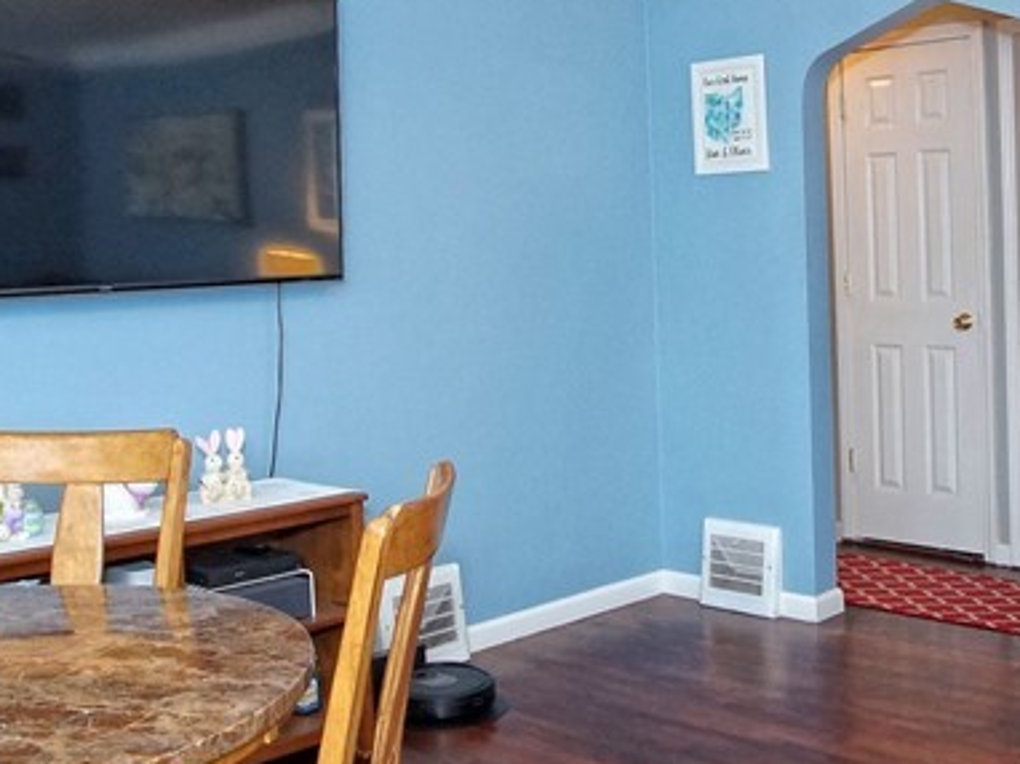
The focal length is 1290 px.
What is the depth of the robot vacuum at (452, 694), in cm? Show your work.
Edge pixels: (408, 695), (498, 696)
True size: about 25.0 cm
Apparent size = sqrt((498 - 408)^2 + (696 - 695)^2) = 90 px
Depth = focal length * true size / apparent size = 1290 * 25.0 / 90 = 358.3 cm
